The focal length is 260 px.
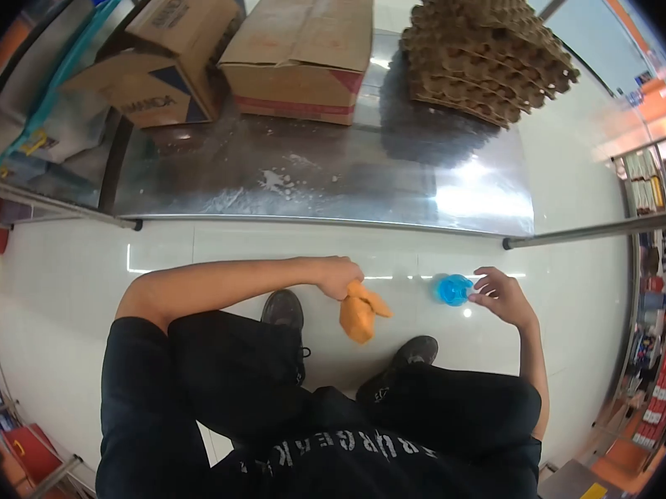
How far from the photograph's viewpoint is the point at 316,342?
62.6 cm

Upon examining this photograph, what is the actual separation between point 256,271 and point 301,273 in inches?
2.60

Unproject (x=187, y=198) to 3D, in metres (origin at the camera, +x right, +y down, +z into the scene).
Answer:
(-0.317, -0.113, 0.485)

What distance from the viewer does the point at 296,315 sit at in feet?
1.881

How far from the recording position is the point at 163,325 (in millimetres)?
191

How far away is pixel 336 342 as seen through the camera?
65.0 centimetres

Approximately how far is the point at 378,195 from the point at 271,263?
1.315 m

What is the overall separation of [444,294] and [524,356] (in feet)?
1.087

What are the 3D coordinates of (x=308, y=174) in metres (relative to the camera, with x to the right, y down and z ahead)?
(-0.050, -0.156, 0.512)

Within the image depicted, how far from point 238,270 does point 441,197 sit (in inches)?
47.58

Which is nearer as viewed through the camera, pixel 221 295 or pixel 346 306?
pixel 221 295

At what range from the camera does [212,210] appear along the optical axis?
0.489m

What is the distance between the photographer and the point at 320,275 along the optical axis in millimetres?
358

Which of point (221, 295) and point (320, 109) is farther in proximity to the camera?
point (320, 109)

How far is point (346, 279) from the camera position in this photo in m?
0.396

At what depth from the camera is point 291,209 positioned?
50.0 cm

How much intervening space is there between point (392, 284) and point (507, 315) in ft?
2.089

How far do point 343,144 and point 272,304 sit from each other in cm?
39.5

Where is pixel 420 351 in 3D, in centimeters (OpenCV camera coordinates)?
(22.4, 25.9, 59.0)

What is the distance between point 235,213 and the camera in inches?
19.25
